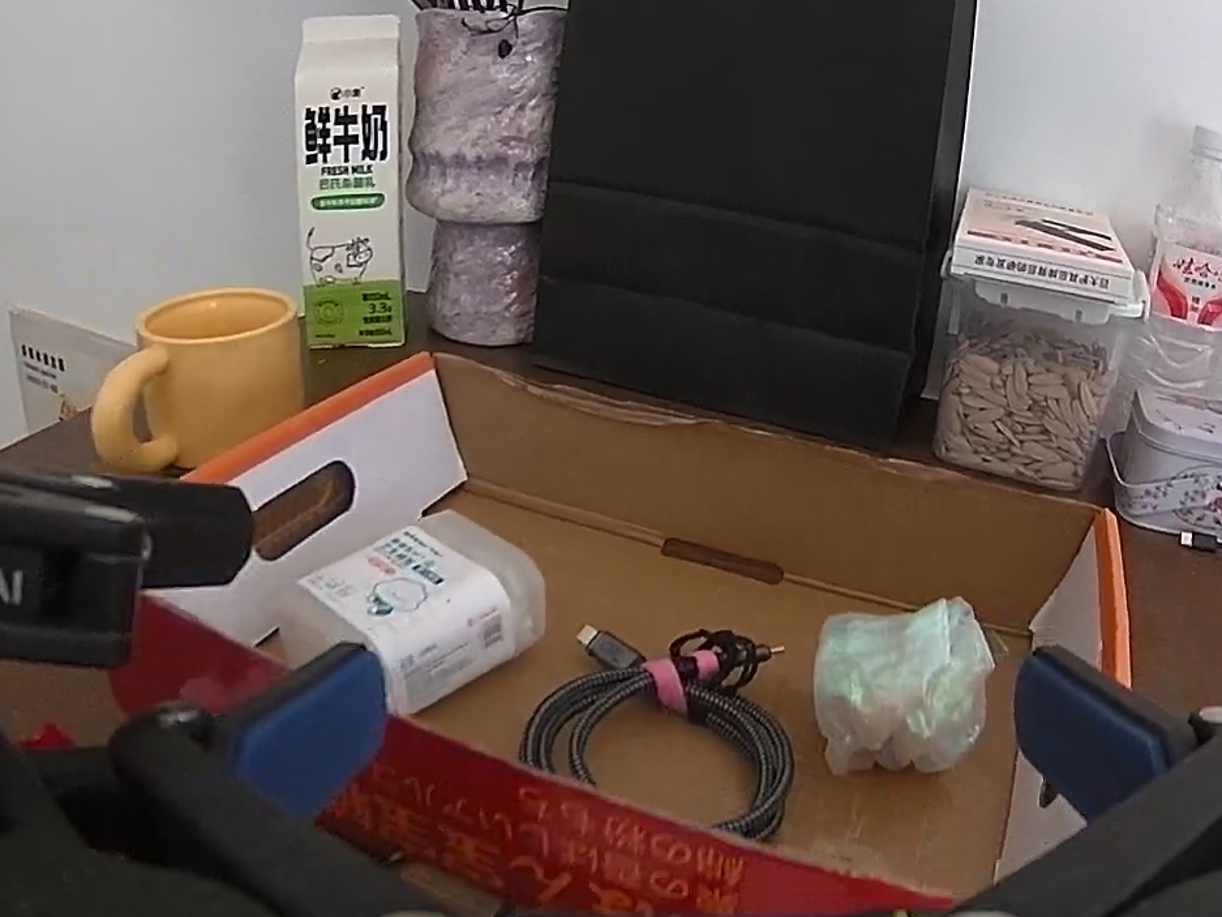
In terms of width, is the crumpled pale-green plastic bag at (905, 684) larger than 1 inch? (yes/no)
Yes.
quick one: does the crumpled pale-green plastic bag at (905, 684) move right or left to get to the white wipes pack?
Left.
